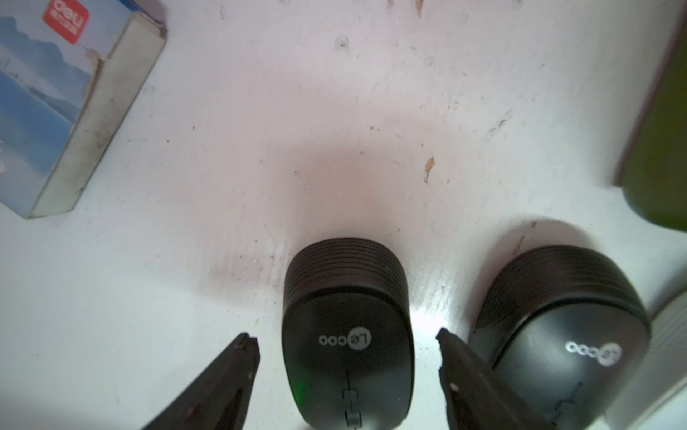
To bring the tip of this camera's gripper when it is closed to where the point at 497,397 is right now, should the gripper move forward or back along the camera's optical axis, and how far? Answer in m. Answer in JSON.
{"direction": "back", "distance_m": 0.034}

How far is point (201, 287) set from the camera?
126 mm

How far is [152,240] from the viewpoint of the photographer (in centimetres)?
12.3

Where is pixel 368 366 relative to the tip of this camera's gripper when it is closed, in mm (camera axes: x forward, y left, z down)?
(5, -10, 10)

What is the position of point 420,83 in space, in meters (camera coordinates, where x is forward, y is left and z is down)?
(0.104, -0.033, -0.052)

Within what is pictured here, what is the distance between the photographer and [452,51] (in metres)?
0.101

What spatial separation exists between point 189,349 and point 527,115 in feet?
0.661

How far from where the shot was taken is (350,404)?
10.7 cm

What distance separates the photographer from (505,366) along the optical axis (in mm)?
102

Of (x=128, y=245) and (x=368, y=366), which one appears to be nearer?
(x=368, y=366)

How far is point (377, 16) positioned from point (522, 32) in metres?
0.060

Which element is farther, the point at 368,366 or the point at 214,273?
the point at 214,273

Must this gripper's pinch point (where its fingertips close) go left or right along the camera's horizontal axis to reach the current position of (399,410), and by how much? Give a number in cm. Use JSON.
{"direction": "right", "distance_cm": 2.5}

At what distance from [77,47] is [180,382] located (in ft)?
0.519

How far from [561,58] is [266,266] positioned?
0.518ft

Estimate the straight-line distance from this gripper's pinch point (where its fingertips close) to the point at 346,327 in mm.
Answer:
7

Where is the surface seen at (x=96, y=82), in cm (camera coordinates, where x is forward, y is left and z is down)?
(9.6, 9.9, -4.8)

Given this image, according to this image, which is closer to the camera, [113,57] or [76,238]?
[113,57]

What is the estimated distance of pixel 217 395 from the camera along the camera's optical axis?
0.072 m

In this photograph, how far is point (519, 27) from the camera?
99mm

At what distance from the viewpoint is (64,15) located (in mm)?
91

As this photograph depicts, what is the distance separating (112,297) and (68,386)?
0.065 meters

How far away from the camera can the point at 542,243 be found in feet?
0.376

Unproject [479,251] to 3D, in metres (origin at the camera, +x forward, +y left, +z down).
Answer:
(0.117, -0.066, 0.018)

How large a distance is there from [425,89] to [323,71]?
45 millimetres
